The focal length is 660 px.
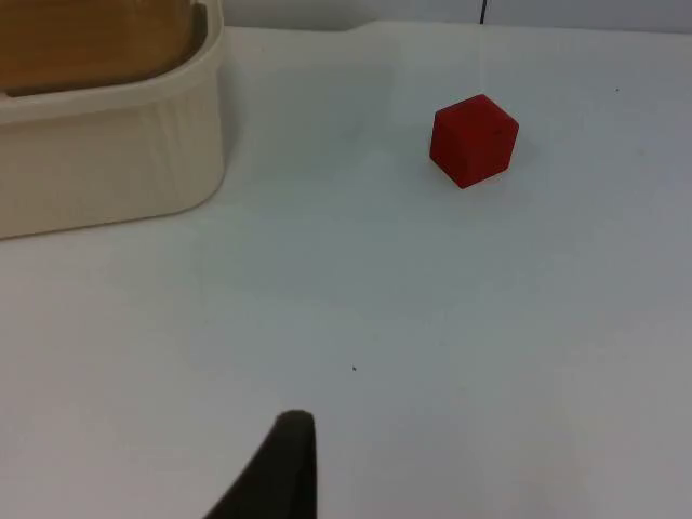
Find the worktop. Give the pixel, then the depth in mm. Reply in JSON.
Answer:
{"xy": [433, 325], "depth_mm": 474}

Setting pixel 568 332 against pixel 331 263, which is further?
pixel 331 263

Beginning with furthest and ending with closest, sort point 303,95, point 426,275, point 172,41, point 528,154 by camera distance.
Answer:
1. point 303,95
2. point 528,154
3. point 426,275
4. point 172,41

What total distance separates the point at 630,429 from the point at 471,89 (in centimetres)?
38.1

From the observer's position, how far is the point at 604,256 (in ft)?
1.699

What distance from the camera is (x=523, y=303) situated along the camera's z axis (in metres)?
0.487

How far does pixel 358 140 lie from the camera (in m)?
0.614

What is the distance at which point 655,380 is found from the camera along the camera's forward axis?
0.444 meters

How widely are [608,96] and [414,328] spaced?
35.5 cm

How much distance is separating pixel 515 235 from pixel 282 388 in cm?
23.0

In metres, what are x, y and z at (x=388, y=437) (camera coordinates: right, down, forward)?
(0.028, 0.101, 0.417)

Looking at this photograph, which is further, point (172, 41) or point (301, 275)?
point (301, 275)

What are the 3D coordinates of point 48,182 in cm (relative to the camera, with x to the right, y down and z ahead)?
(-21.6, -7.0, 48.4)

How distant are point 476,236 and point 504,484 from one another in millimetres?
208

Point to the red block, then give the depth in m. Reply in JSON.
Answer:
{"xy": [475, 140], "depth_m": 0.535}

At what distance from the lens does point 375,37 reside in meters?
0.729

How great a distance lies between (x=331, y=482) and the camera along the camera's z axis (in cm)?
39.8

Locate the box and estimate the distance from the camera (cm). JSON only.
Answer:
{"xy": [109, 151], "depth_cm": 47.1}

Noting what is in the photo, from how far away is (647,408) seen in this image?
0.430m

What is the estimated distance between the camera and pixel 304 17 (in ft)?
2.484
